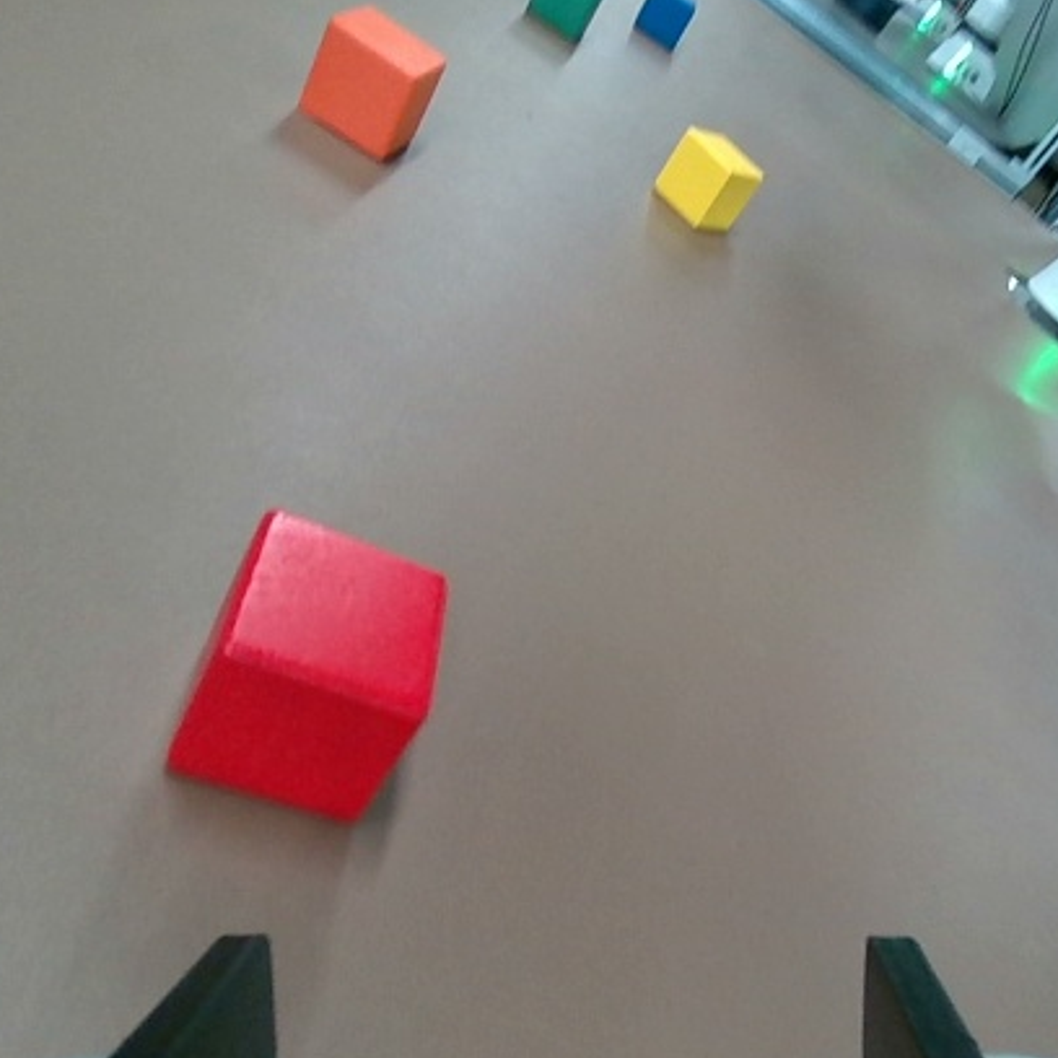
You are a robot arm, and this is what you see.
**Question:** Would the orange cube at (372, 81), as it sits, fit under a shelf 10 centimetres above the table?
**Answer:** yes

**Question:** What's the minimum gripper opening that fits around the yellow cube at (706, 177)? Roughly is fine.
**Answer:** approximately 6 centimetres

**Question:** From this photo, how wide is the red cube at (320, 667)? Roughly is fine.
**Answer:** approximately 5 centimetres

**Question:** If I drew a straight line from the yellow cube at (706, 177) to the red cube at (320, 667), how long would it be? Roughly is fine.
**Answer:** approximately 59 centimetres

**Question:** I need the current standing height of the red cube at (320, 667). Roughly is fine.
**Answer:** approximately 5 centimetres

